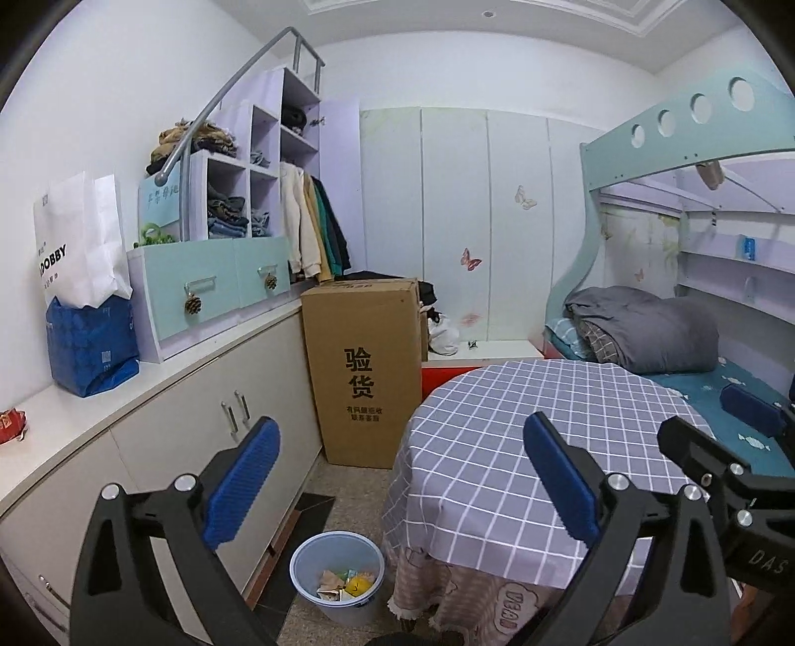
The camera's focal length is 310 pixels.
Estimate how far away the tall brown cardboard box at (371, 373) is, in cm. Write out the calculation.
Real size ≈ 46.0 cm
Edges: (310, 378), (421, 370)
Apparent size = sqrt((421 - 310)^2 + (378 - 370)^2) = 111 px
Depth = focal length * real size / apparent size = 310 * 46.0 / 111 = 128.5 cm
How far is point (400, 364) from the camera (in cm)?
118.6
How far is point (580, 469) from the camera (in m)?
0.072
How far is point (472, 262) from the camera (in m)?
1.722
